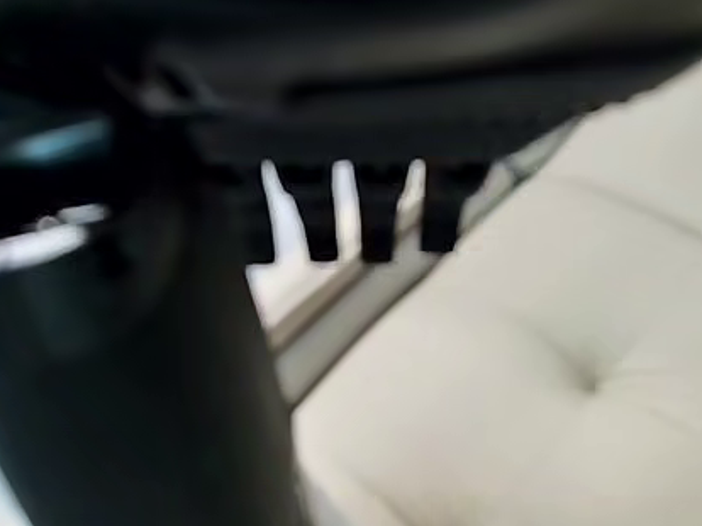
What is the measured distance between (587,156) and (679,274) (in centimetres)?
15.7

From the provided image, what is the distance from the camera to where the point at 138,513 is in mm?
74

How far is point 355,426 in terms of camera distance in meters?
0.42

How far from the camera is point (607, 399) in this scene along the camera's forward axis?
411 mm

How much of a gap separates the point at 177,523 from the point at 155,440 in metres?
0.01

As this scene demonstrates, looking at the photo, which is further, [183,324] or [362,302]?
[362,302]

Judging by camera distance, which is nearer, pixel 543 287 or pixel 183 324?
pixel 183 324

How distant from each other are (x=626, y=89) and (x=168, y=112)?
0.06 metres

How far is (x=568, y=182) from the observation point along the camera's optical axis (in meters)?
0.53

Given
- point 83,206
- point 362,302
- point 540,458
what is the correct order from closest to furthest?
point 83,206 → point 540,458 → point 362,302

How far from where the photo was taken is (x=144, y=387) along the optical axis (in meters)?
0.07

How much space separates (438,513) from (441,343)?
0.445 ft

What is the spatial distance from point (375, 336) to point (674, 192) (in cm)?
34.0

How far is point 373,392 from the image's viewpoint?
432 mm

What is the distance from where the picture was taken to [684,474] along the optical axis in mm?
376

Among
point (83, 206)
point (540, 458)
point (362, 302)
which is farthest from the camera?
point (362, 302)

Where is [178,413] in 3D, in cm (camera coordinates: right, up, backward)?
(-2.4, -2.1, -7.2)

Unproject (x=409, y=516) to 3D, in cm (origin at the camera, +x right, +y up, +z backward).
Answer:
(4.4, -18.8, -37.8)

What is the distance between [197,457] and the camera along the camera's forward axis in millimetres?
76

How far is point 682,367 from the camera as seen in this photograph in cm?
42.2

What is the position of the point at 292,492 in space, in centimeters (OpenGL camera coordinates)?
(-1.1, -4.3, -9.5)

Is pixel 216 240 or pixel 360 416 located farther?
pixel 360 416
